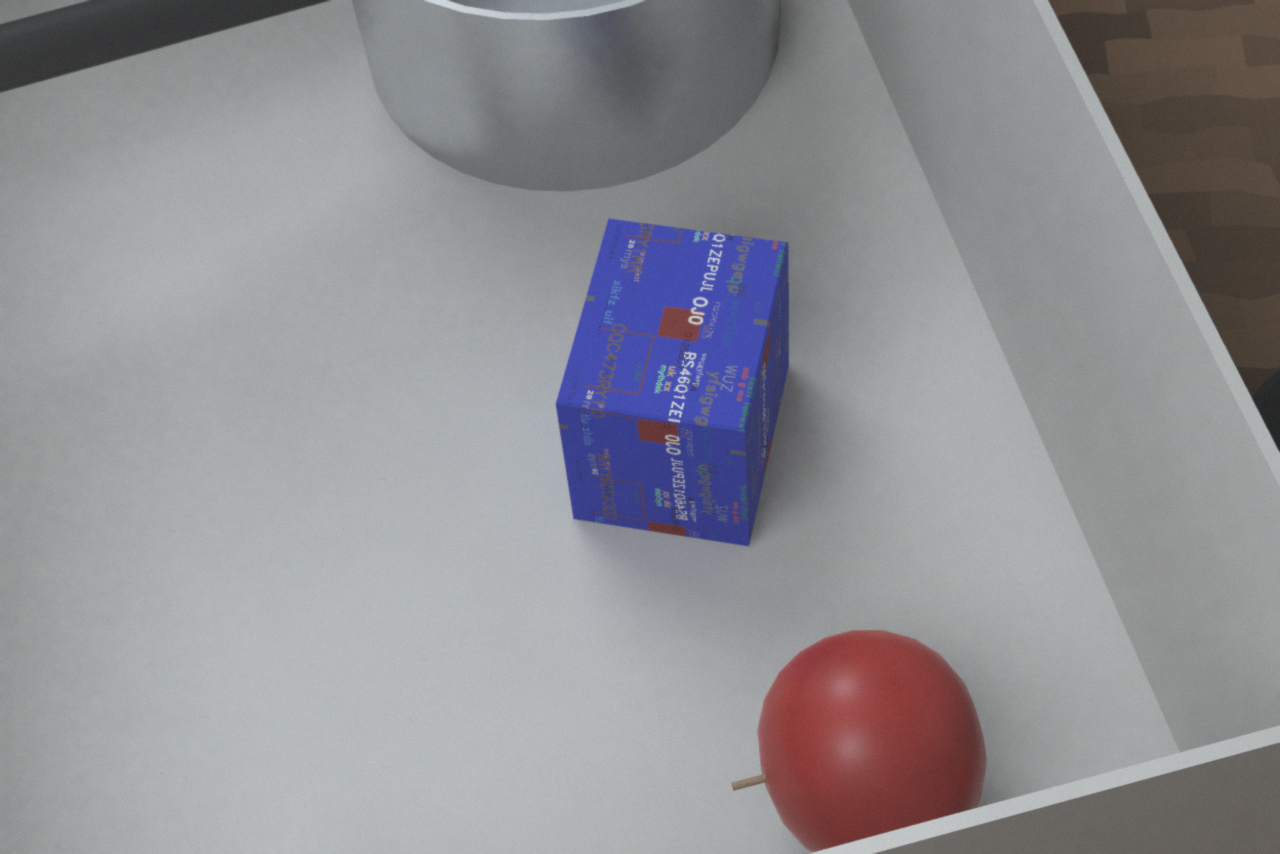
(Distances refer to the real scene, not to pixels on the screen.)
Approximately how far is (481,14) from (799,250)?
0.486 feet

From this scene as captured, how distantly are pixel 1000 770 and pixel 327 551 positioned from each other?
0.783 ft

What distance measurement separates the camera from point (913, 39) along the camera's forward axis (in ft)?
2.73

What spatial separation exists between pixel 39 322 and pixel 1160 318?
423mm

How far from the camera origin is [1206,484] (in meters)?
0.64

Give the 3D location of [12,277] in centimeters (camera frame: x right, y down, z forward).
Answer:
(-23.6, -5.6, 86.4)

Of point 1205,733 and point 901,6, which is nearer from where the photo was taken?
point 1205,733

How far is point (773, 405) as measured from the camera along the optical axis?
0.79 metres

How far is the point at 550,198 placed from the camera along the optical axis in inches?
34.26

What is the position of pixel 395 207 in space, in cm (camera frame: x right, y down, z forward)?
(-9.3, -8.3, 87.2)

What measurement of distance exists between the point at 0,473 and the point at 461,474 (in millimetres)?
165

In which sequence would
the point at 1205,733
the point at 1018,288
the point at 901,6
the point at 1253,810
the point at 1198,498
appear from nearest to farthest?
the point at 1253,810 < the point at 1198,498 < the point at 1205,733 < the point at 1018,288 < the point at 901,6

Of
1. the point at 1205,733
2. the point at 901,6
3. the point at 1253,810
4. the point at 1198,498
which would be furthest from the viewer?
the point at 901,6

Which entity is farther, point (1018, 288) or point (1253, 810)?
point (1018, 288)

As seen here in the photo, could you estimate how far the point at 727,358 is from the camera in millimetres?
736

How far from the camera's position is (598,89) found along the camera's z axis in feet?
2.71

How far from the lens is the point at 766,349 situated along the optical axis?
2.445 feet

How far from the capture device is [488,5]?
0.92 meters

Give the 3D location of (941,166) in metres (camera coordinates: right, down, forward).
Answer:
(0.110, -0.095, 0.839)

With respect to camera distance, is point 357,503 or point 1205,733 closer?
point 1205,733

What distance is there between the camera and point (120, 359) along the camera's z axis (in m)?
0.84

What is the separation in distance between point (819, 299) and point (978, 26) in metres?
0.13

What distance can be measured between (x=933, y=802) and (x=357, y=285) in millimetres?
312
